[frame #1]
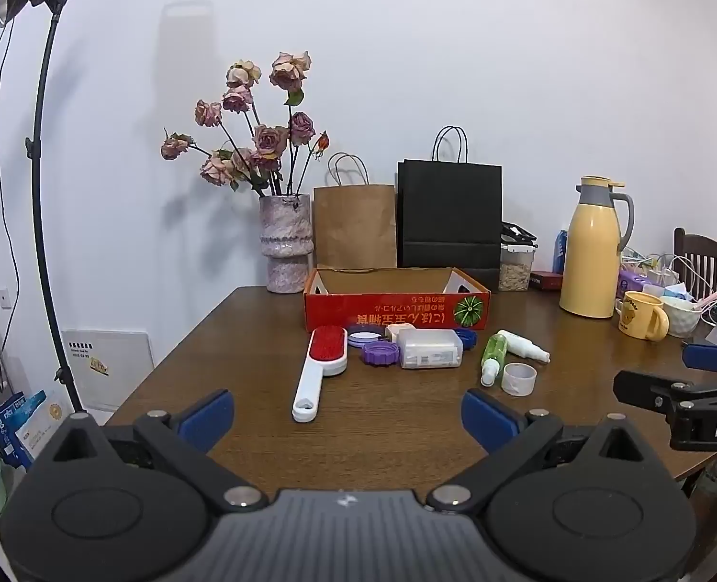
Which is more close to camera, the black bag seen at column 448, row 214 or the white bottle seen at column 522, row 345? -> white bottle
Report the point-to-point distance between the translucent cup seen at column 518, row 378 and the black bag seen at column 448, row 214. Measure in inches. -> 20.8
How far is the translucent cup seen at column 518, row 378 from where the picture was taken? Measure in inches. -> 15.7
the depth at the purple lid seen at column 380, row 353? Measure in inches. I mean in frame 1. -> 19.2
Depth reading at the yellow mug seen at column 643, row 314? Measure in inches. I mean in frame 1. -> 21.4
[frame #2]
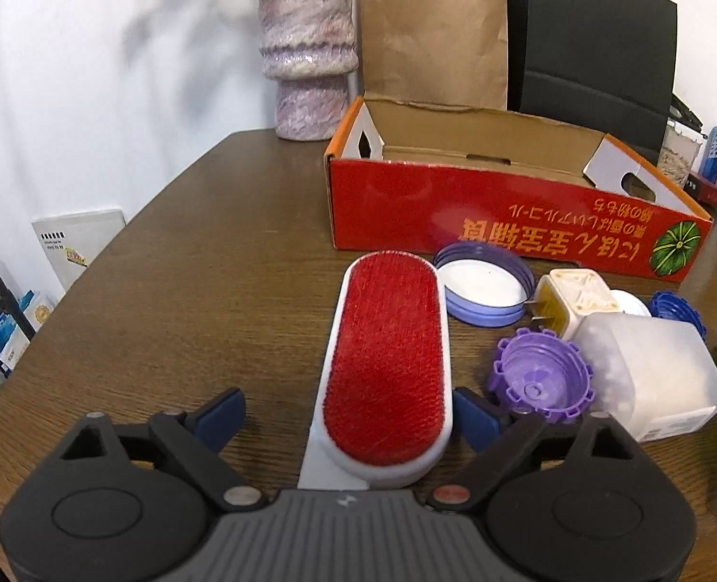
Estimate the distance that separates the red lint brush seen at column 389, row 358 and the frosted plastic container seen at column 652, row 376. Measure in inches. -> 5.0
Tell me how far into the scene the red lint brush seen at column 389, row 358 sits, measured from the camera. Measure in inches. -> 5.7
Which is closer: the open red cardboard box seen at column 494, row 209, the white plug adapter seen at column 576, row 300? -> white plug adapter
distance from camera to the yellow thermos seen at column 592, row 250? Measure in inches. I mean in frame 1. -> 25.7
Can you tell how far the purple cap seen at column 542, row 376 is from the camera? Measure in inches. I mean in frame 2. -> 6.1
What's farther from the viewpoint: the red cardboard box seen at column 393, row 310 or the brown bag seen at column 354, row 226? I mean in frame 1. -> brown bag
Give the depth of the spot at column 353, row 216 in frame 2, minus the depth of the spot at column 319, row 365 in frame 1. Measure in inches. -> -8.7
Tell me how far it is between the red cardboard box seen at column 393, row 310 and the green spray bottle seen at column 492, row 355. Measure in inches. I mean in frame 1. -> 7.9
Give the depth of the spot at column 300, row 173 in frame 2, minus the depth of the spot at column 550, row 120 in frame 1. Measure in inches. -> -20.0
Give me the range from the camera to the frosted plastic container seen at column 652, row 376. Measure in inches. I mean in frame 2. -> 4.7
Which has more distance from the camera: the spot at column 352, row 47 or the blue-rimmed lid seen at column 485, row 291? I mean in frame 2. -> spot at column 352, row 47
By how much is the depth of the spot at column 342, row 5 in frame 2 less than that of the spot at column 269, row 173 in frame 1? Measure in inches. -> 17.7
